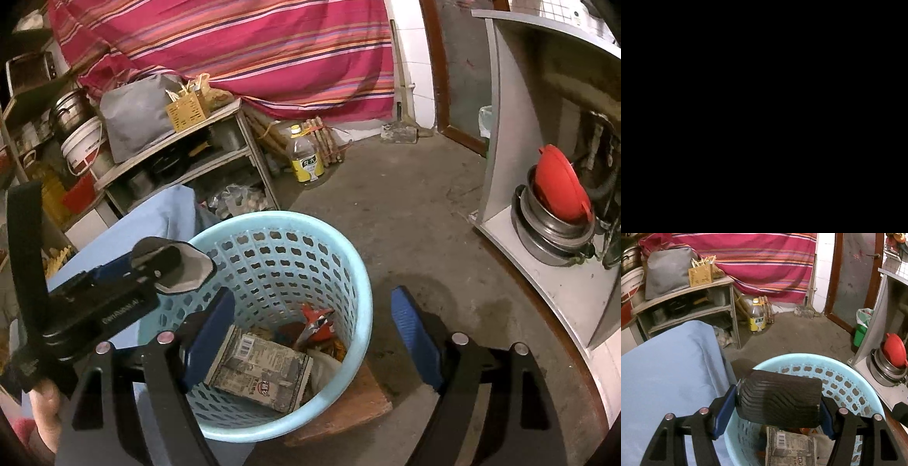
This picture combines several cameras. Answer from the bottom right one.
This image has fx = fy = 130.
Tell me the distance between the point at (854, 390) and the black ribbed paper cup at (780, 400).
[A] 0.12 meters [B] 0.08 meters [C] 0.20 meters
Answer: C
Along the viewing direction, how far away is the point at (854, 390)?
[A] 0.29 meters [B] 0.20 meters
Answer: B
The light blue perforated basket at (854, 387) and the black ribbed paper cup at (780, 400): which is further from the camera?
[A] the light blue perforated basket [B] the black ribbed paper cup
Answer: A
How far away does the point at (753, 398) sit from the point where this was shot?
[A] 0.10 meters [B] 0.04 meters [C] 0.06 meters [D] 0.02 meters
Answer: A
